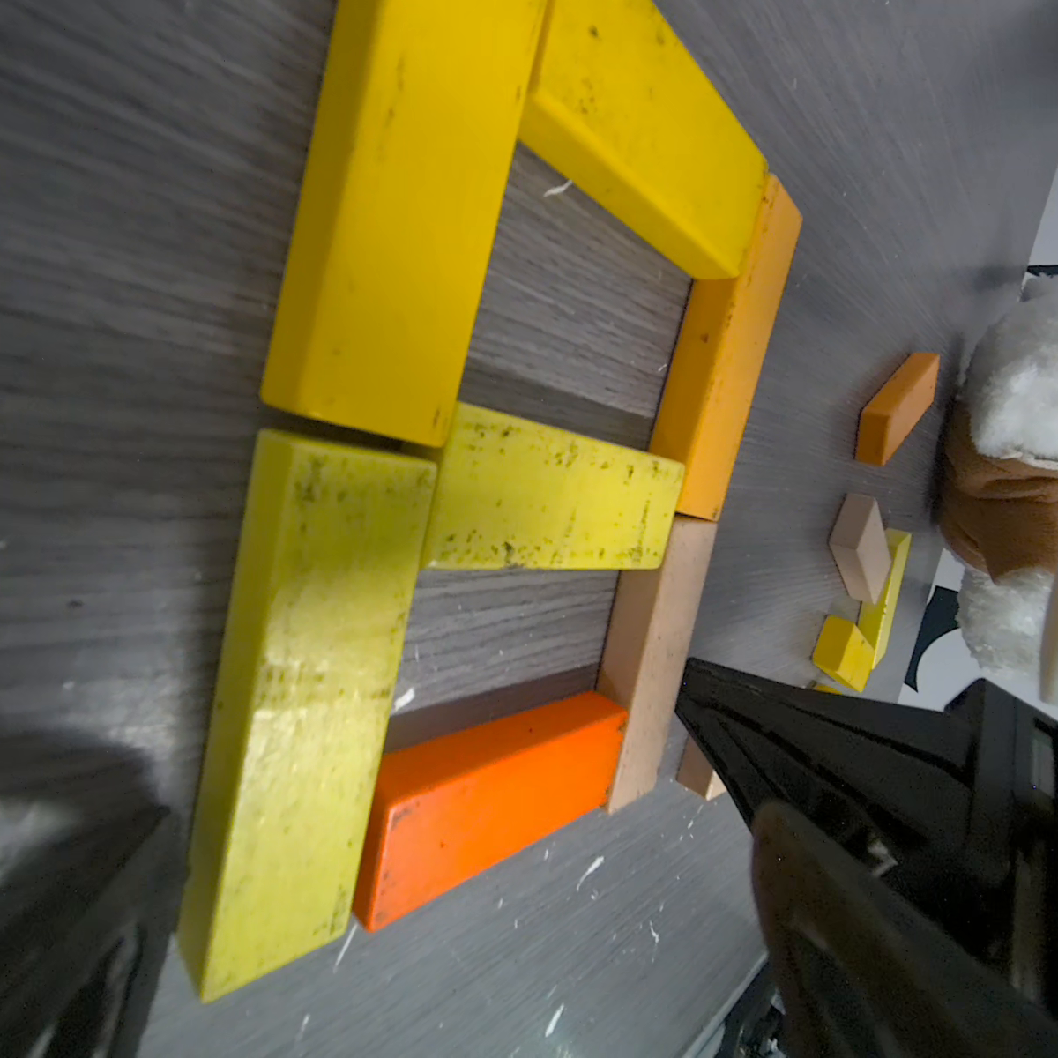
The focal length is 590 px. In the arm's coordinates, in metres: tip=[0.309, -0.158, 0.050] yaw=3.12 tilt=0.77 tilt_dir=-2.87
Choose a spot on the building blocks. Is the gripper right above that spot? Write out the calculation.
Building blocks: pixel (314, 659)
Going straight down, the gripper lands at: (370, 772)
Offset right in the picture ≈ -0.011 m
Offset up in the picture ≈ 0.027 m
Picture right, in the arm's axes = (cos(yaw), sin(yaw)) = (cos(3.12), sin(3.12)) = (-1.000, 0.022)
Picture up, in the arm's axes = (-sin(yaw), cos(yaw)) = (-0.022, -1.000)
Move = offset right × picture right + offset up × picture up = -0.011 × (-1.000, 0.022) + 0.027 × (-0.022, -1.000) = (0.010, -0.027) m
Goal = tip + move = (0.309, -0.158) + (0.010, -0.027) = (0.319, -0.185) m
Distance to move = √(0.010² + (-0.027)²) = 0.029 m
Lined up (within 0.02 m)? 0.029 ≥ 0.02, so no
